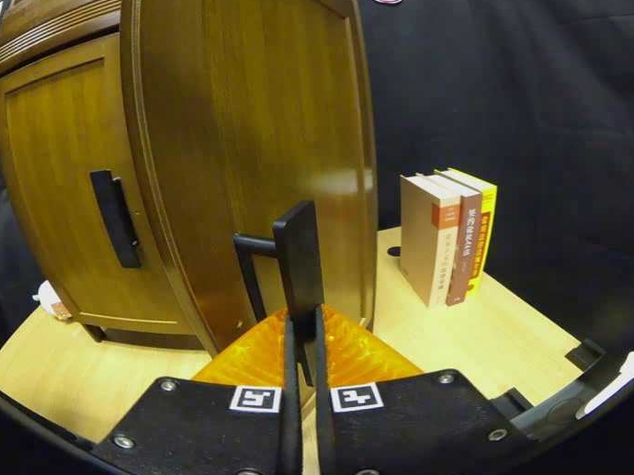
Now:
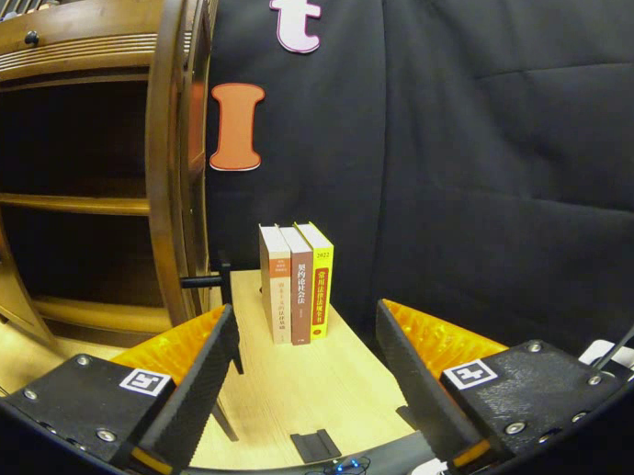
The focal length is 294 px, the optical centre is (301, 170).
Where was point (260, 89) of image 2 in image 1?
hidden
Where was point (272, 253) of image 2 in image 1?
[442, 200]
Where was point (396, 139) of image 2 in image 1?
[495, 86]
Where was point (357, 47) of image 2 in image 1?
out of view
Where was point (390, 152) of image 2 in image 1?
[491, 101]
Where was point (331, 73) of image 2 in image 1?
[422, 22]
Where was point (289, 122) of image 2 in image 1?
[394, 73]
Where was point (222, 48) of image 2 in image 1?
hidden
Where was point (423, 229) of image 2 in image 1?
[534, 176]
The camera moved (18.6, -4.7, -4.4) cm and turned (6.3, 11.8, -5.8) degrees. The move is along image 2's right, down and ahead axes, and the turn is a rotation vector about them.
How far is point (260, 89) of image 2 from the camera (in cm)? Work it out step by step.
Match in image 1: hidden, so can't triangulate
Depth ≈ 96.5 cm
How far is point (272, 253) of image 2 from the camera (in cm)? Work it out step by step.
Match in image 1: (442, 200)
Lens distortion: too large to triangulate
Depth ≈ 52.1 cm
